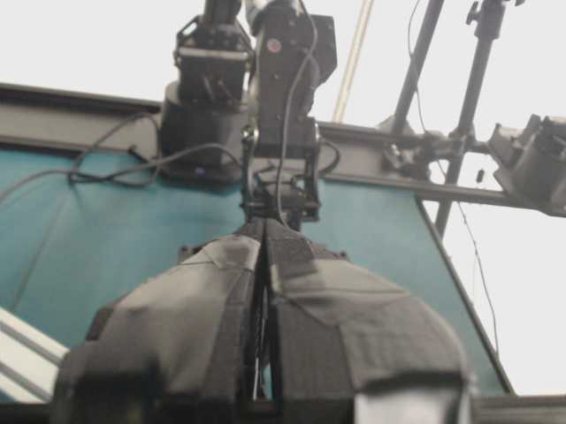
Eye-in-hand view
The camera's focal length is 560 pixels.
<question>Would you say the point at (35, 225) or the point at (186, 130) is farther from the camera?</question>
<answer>the point at (186, 130)</answer>
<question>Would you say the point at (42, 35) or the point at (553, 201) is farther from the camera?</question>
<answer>the point at (42, 35)</answer>
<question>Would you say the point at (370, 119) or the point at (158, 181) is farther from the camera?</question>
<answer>the point at (370, 119)</answer>
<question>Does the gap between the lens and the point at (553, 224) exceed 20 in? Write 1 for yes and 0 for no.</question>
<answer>1</answer>
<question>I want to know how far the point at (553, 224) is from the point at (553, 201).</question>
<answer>1.3 in</answer>
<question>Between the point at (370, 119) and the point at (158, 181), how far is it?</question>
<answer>31.4 in</answer>
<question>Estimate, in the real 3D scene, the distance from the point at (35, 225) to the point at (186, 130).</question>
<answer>8.5 in</answer>
